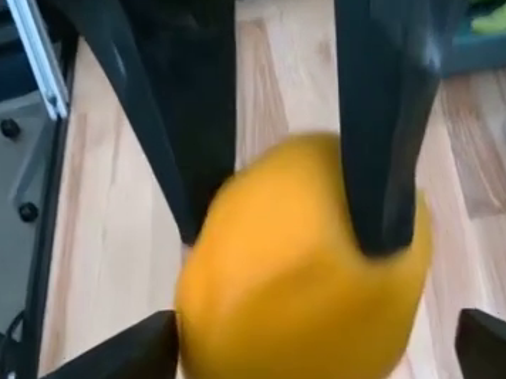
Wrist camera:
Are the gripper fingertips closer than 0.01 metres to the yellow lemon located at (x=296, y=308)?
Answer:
Nope.
